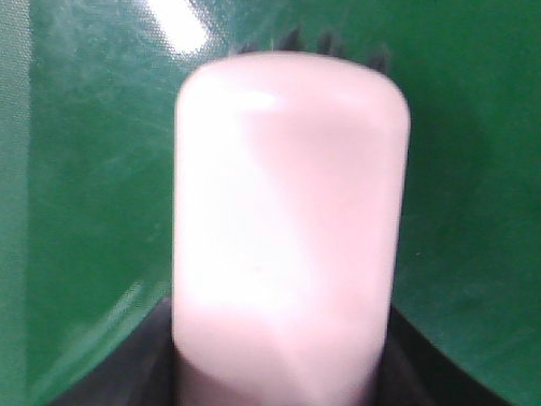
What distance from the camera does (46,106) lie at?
211 millimetres

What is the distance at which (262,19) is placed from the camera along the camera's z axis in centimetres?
19.0

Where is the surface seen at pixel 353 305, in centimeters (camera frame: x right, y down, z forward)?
(1.6, 2.0, 10.2)

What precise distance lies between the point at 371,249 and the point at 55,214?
0.17 meters

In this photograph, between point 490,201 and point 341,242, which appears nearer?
point 341,242

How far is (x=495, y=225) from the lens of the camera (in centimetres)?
20.4

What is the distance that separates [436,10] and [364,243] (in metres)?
0.12

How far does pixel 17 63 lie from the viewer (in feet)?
0.68

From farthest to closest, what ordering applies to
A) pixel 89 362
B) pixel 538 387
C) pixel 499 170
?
pixel 89 362, pixel 538 387, pixel 499 170

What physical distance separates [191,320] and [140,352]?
1.3 centimetres

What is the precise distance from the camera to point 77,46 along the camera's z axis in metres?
0.20

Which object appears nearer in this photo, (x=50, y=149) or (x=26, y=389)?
(x=50, y=149)

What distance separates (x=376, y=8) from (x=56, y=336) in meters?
0.20

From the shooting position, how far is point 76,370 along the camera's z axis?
0.822ft

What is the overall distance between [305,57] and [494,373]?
0.18 m

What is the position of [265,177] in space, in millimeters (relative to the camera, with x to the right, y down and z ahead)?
(-1, -5, 95)

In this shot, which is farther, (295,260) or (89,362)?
(89,362)

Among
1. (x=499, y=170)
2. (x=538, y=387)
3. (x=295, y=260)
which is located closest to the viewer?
(x=295, y=260)

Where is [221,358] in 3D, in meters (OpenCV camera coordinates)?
(-0.010, 0.030, 0.103)

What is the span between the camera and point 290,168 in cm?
9.5

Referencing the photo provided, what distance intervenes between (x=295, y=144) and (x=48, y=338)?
0.656ft

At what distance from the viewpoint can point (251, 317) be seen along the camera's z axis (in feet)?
0.33

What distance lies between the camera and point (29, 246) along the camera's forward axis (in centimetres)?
23.2
